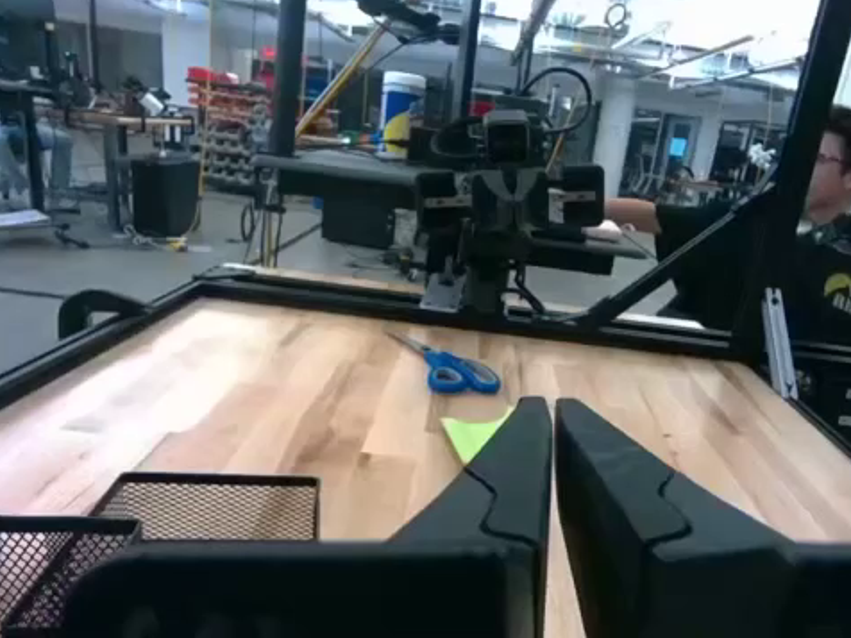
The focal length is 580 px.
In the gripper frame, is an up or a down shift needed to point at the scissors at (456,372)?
It's down in the gripper's frame.
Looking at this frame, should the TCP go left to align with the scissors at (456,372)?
yes
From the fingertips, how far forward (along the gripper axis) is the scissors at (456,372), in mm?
The scissors at (456,372) is 356 mm ahead.
